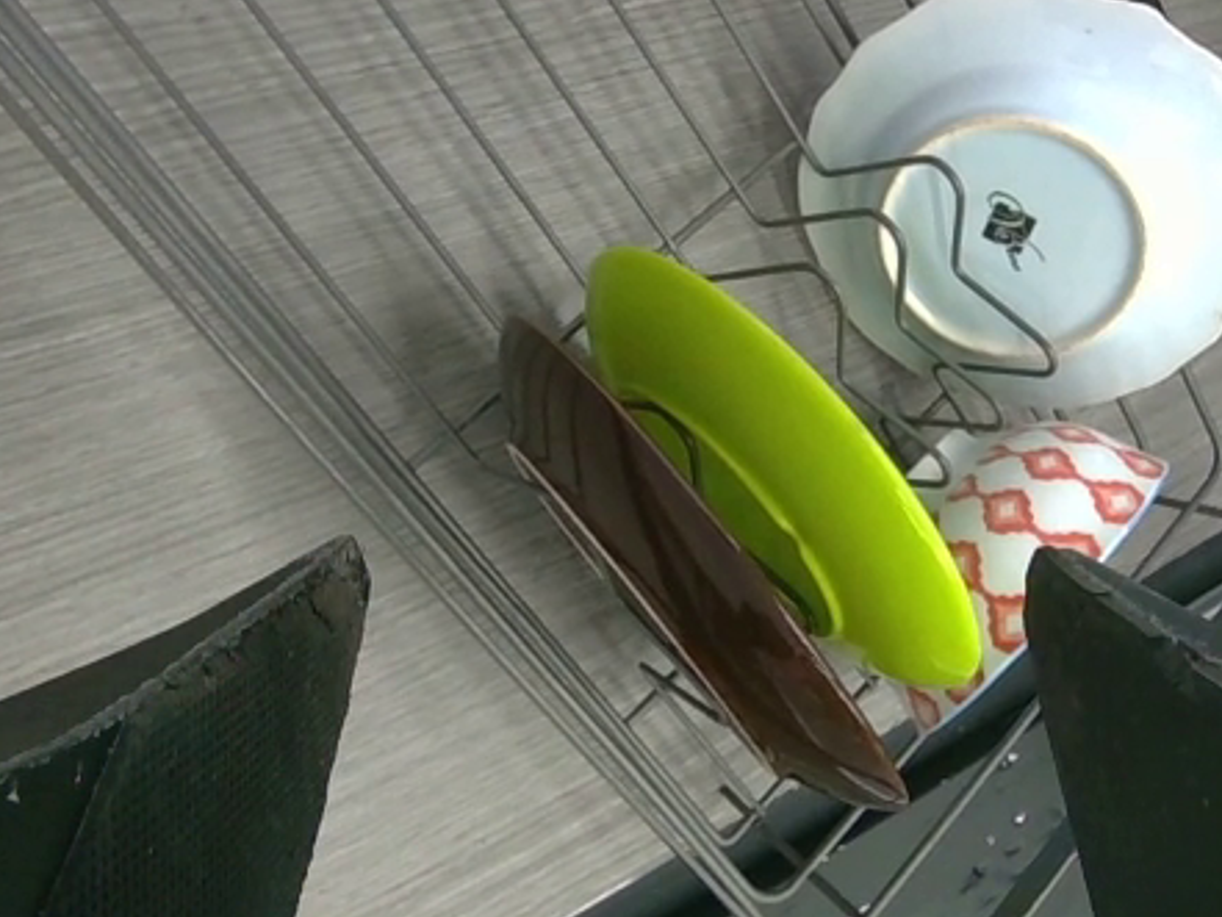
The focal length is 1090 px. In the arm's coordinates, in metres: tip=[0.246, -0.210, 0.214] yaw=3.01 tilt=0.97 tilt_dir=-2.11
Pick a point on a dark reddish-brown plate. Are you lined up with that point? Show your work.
Dark reddish-brown plate: at (602, 472)
Where the gripper would land if lowered straight down: (379, 482)
Error right in the picture ≈ 0.025 m
Error up in the picture ≈ 0.007 m
Picture right, in the arm's axes = (cos(yaw), sin(yaw)) = (cos(3.01), sin(3.01)) = (-0.991, 0.131)
Picture up, in the arm's axes = (-sin(yaw), cos(yaw)) = (-0.131, -0.991)
Move = error right · picture right + error up · picture up = 0.025 · (-0.991, 0.131) + 0.007 · (-0.131, -0.991) = (-0.026, -0.004) m
New position = tip + move = (0.246, -0.210) + (-0.026, -0.004) = (0.220, -0.214) m
Length of the move = √((-0.026)² + (-0.004)²) = 0.026 m
Lined up (within 0.02 m)? 0.026 ≥ 0.02, so no
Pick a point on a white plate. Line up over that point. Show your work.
White plate: at (1101, 139)
Where the gripper would land if lowered straight down: (379, 482)
Error right in the picture ≈ 0.174 m
Error up in the picture ≈ 0.098 m
Picture right, in the arm's axes = (cos(yaw), sin(yaw)) = (cos(3.01), sin(3.01)) = (-0.991, 0.131)
Picture up, in the arm's axes = (-sin(yaw), cos(yaw)) = (-0.131, -0.991)
Move = error right · picture right + error up · picture up = 0.174 · (-0.991, 0.131) + 0.098 · (-0.131, -0.991) = (-0.185, -0.074) m
New position = tip + move = (0.246, -0.210) + (-0.185, -0.074) = (0.061, -0.284) m
Length of the move = √((-0.185)² + (-0.074)²) = 0.199 m
Lined up before the move (within 0.02 m)? 0.199 ≥ 0.02, so no
